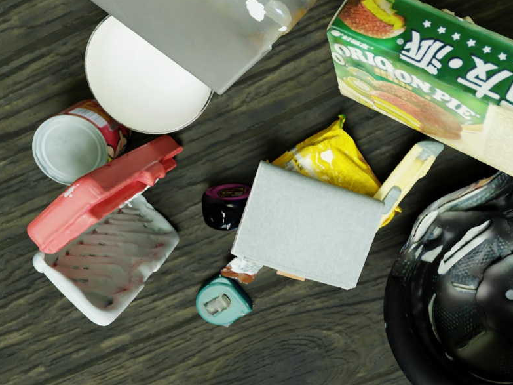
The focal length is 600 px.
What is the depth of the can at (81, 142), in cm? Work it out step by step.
Opposite edges: (41, 171), (122, 125)
Real size ~ 8.8 cm
Size in pixels = sqrt((122 - 41)**2 + (171 - 125)**2) = 93 px
Depth = focal length * real size / size in pixels = 600 * 8.8 / 93 = 56.8 cm
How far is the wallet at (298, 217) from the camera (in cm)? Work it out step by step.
Opposite edges: (244, 208), (369, 250)
Real size ~ 13.1 cm
Size in pixels = sqrt((369 - 244)**2 + (250 - 208)**2) = 132 px
Depth = focal length * real size / size in pixels = 600 * 13.1 / 132 = 59.5 cm
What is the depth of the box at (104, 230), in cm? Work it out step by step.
Opposite edges: (49, 280), (182, 147)
Real size ~ 17.0 cm
Size in pixels = sqrt((182 - 49)**2 + (280 - 147)**2) = 188 px
Depth = focal length * real size / size in pixels = 600 * 17.0 / 188 = 54.3 cm
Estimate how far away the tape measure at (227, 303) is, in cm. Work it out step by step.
Opposite edges: (201, 317), (242, 287)
Real size ~ 5.7 cm
Size in pixels = sqrt((242 - 201)**2 + (317 - 287)**2) = 51 px
Depth = focal length * real size / size in pixels = 600 * 5.7 / 51 = 67.1 cm
